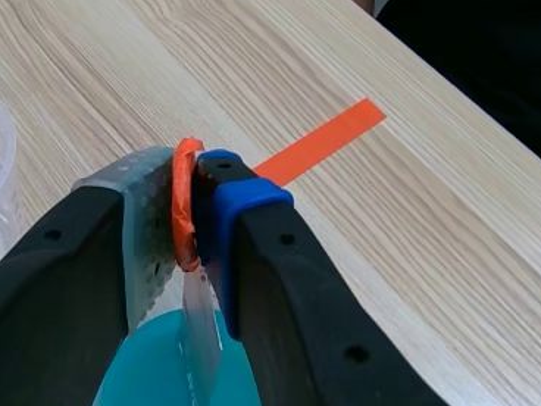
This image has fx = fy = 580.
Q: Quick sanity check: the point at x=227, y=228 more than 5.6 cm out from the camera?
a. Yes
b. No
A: a.
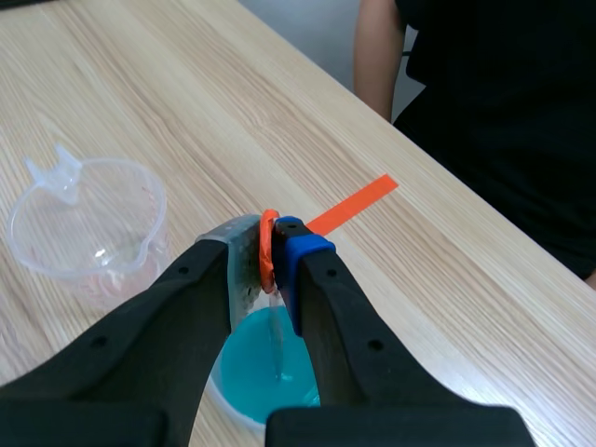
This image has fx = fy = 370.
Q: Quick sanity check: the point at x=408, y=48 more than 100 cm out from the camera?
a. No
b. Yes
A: a.
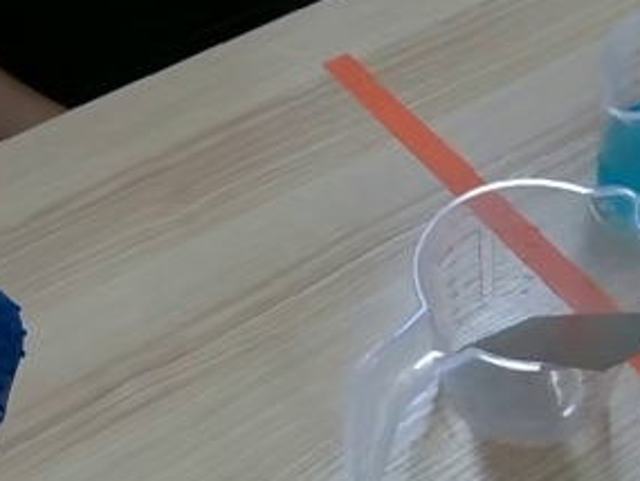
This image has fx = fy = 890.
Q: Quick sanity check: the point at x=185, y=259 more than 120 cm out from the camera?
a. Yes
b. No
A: b.
